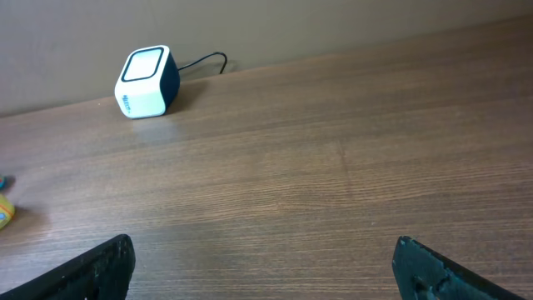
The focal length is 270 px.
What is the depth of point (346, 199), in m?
0.26
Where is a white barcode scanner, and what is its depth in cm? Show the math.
Position in the image: (146, 87)
Endpoints: (115, 87), (179, 77)
Apparent span = sqrt((179 - 115)**2 + (87 - 77)**2) = 65 px
True span ~ 11.4 cm
Distance from the camera = focal length * true span / apparent span = 270 * 11.4 / 65 = 47.4 cm
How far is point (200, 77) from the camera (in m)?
0.60
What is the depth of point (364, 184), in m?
0.27
